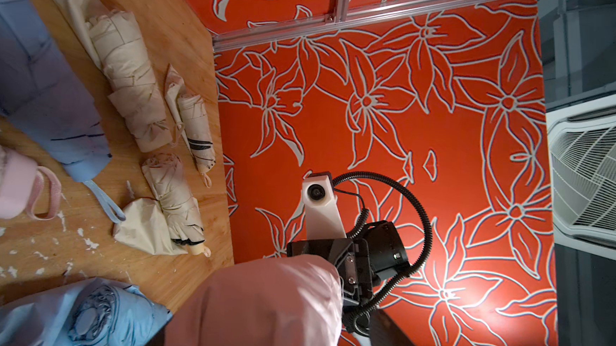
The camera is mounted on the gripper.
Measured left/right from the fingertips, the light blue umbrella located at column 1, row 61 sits 8.7 in to the left.
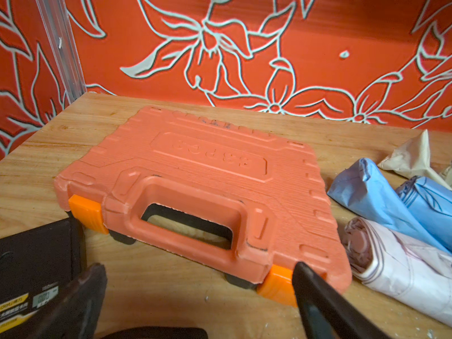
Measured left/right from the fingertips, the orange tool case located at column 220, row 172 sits 1.0 in to the right.
